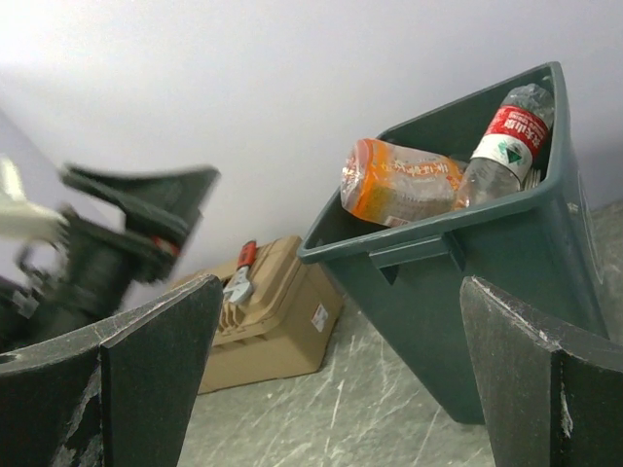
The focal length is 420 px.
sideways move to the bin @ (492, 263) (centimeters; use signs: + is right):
+12.2
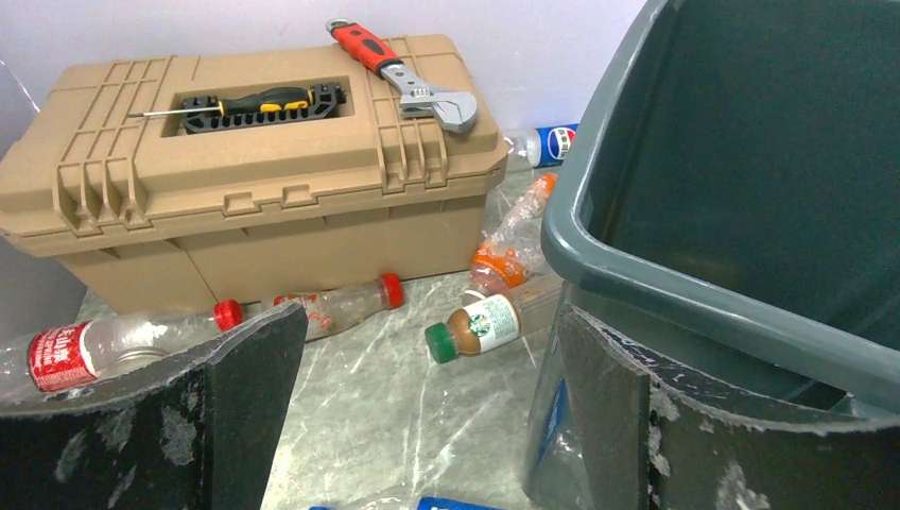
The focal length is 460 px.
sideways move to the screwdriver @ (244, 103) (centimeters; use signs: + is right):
-18.8
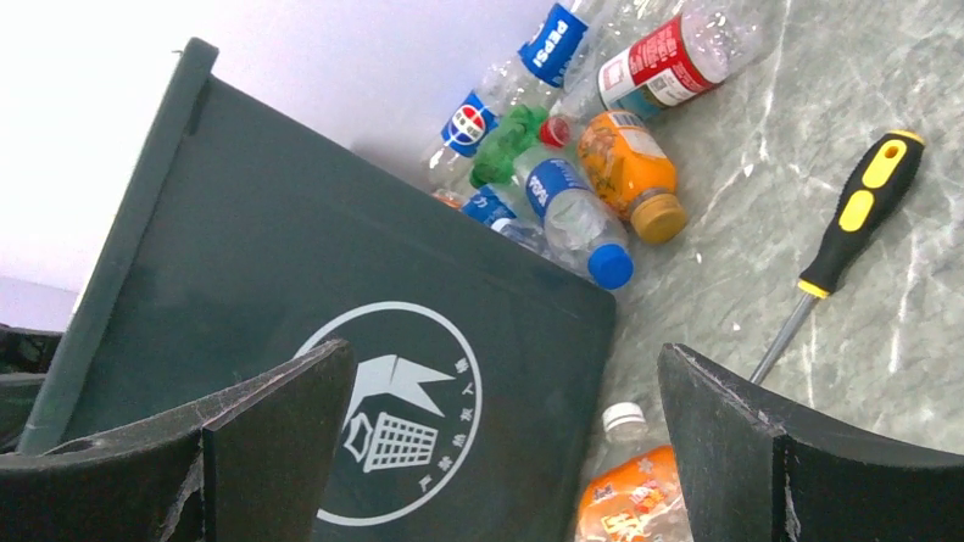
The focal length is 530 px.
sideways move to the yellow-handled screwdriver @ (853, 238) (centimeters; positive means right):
+19.5
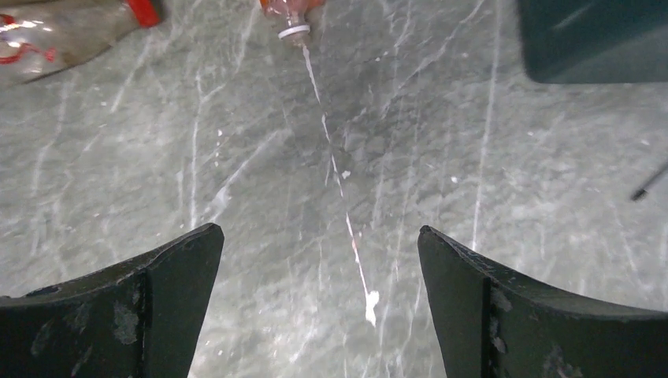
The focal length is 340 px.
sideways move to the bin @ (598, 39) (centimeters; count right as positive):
+21.2
